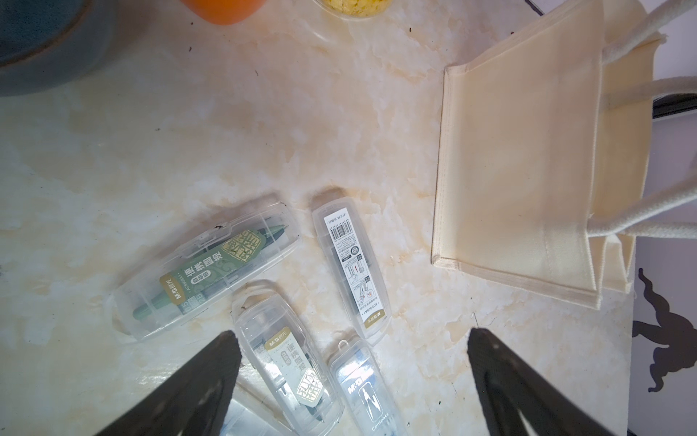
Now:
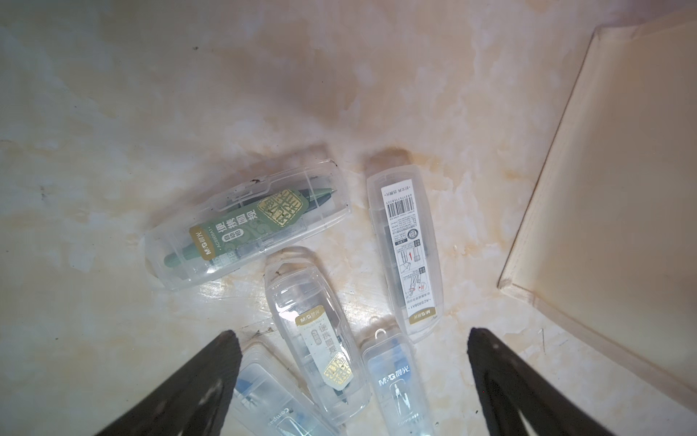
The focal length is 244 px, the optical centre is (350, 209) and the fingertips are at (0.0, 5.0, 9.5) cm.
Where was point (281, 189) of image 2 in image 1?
[241, 230]
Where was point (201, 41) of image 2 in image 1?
[162, 124]
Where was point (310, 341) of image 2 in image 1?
[280, 363]
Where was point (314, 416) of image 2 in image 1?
out of view
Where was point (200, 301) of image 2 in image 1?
[169, 350]
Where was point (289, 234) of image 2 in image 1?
[251, 268]
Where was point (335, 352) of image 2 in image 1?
[305, 369]
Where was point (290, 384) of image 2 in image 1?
[266, 415]
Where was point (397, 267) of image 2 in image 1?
[347, 280]
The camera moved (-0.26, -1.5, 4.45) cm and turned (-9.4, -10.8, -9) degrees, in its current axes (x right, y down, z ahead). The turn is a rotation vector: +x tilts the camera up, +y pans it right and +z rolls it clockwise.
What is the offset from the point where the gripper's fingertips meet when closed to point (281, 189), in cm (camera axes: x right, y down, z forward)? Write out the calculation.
Match in image 1: (241, 230)
Lens distortion: small
With the camera's turn undone = (241, 230) rotated by (9.4, 10.8, 9) degrees = (293, 177)
Parallax in x = 293 - 281 = 12 px
Pixels from centre = 293 - 350 = -57 px
Depth = (focal length · move right - pixels from centre · move ahead) / parallax = (244 · (-0.26) - (-57) · 4.45) / 12 = (-63.44 - (-253.65)) / 12 = 190.21 / 12 = 15.9 cm
Right of the camera = (x - centre x) · depth / focal length = (281 - 350) · 15.9 / 244 = -4.5 cm
Down from the camera = (y - centre y) · depth / focal length = (189 - 209) · 15.9 / 244 = -1.3 cm
From the fingertips = (right, down, depth) - fingertips = (-4.5, -1.3, 15.9) - (0.0, 5.0, 9.5) = (-4.5, -6.3, 6.4) cm
Between the fingers? no
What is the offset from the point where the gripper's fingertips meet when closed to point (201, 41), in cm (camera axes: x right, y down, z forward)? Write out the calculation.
Match in image 1: (162, 124)
Lens distortion: small
With the camera's turn undone = (162, 124) rotated by (9.4, 10.8, 9) degrees = (233, 64)
Parallax in x = 233 - 201 = 32 px
Pixels from centre = 233 - 350 = -117 px
Depth = (focal length · move right - pixels from centre · move ahead) / parallax = (244 · (-0.26) - (-117) · 4.45) / 32 = (-63.44 - (-520.65)) / 32 = 457.21 / 32 = 14.3 cm
Right of the camera ≈ -8.8 cm
Down from the camera ≈ -9.2 cm
From the fingertips = (right, down, depth) - fingertips = (-8.8, -9.2, 14.3) - (0.0, 5.0, 9.5) = (-8.8, -14.2, 4.8) cm
Between the fingers? no
